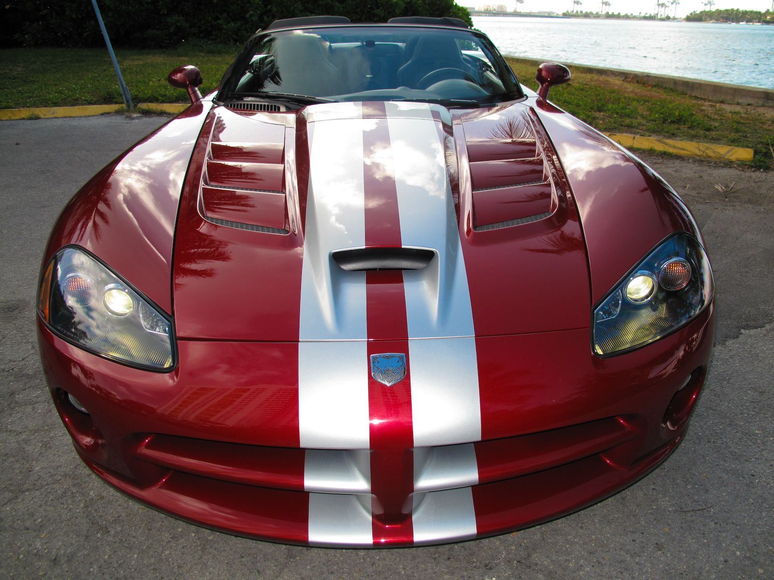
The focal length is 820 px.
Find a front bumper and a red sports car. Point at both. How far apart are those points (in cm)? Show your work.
Front bumper: at (340, 496), depth: about 210.8 cm
Red sports car: at (376, 300), depth: about 218.7 cm
Gap in the image plane: about 51.3 cm
Depth gap = 218.7 - 210.8 = 7.9 cm
Distance = sqrt(gap in the image plane^2 + depth gap^2) = sqrt(51.3^2 + 7.9^2) = 51.9 cm
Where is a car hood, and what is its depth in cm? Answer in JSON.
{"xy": [367, 207], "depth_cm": 245.8}
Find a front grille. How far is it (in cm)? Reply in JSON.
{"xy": [356, 463], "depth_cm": 201.4}
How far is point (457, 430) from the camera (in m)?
1.977
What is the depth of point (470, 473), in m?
2.023
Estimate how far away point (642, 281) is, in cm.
229.5
